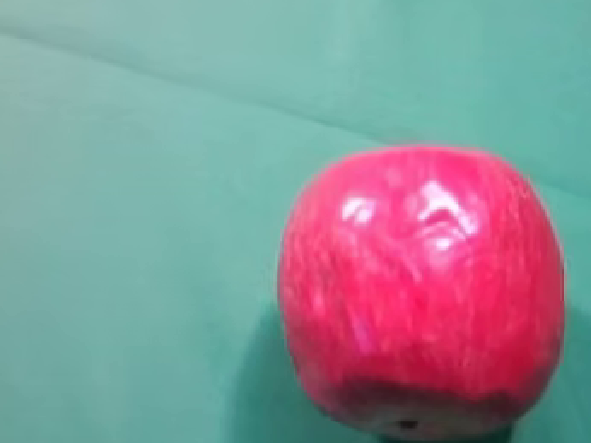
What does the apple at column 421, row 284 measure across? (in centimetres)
about 7.1cm
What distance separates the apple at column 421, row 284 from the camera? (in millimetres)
about 197mm
